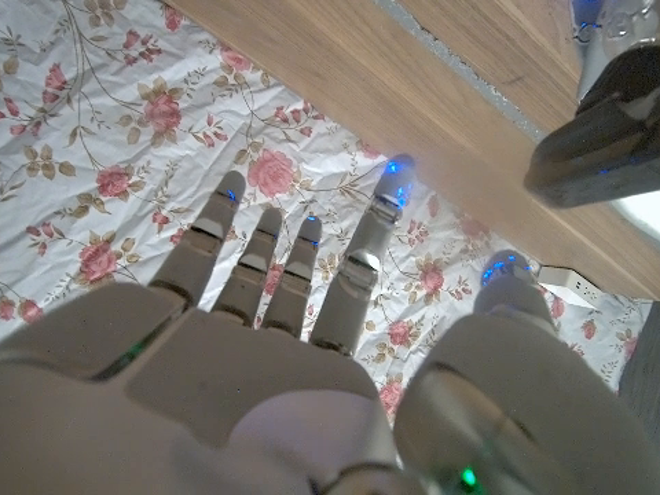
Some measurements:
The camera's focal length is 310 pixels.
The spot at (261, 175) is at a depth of 53.9 cm.
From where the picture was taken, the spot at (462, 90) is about 39.2 cm away.
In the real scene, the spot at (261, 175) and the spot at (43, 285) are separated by 36.6 cm, point to point.
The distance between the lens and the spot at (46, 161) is 43.1 cm.
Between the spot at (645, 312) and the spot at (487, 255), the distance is 48.2 cm.
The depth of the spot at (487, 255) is 69.9 cm.
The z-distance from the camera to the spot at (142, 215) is 47.3 cm.
